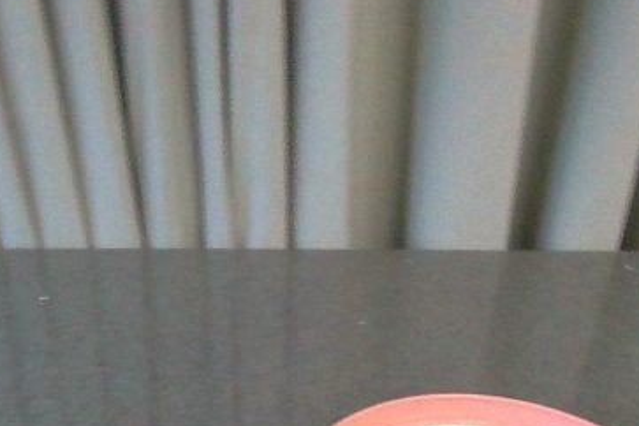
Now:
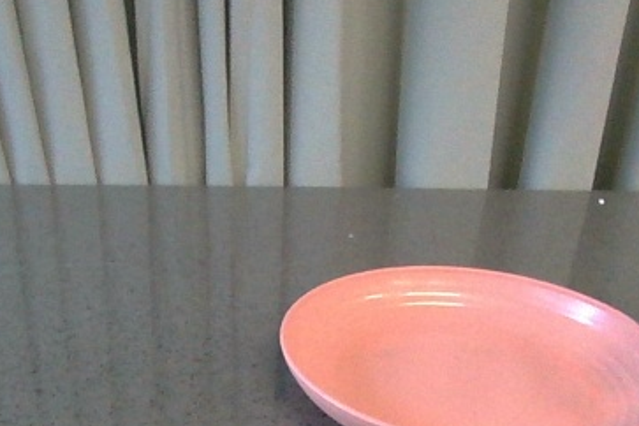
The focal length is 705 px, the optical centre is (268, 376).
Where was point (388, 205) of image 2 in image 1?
[399, 275]
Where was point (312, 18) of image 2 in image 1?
[318, 77]
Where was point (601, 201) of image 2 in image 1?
[629, 267]
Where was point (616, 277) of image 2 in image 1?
out of view
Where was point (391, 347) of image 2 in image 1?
out of view
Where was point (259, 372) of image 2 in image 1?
out of view
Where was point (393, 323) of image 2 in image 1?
out of view
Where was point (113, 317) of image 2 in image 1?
out of view
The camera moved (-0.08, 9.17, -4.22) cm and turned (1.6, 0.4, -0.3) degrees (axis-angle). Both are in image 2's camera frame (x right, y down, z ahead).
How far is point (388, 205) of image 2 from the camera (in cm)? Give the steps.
Match in image 1: (399, 275)
Lens distortion: small
Corrected for the turn = (399, 275) rotated by (-1.6, -0.4, 0.3) degrees = (394, 296)
Disparity in y = 296 − 205 = 91 px
Pixels from centre = 296 − 376 = -80 px
Depth = (focal length × move down − pixels from centre × move ahead) / disparity = (705 × 9.17 − (-80) × (-4.22)) / 91 = (6464.85 − 337.6) / 91 = 6127.25 / 91 = 67.3 cm
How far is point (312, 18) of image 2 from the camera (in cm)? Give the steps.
Match in image 1: (318, 77)
Lens distortion: small
Corrected for the turn = (318, 77) rotated by (-1.6, -0.4, 0.3) degrees = (314, 100)
Disparity in y = 100 − 18 = 82 px
Pixels from centre = 100 − 376 = -276 px
Depth = (focal length × move down − pixels from centre × move ahead) / disparity = (705 × 9.17 − (-276) × (-4.22)) / 82 = (6464.85 − 1164.72) / 82 = 5300.13 / 82 = 64.6 cm
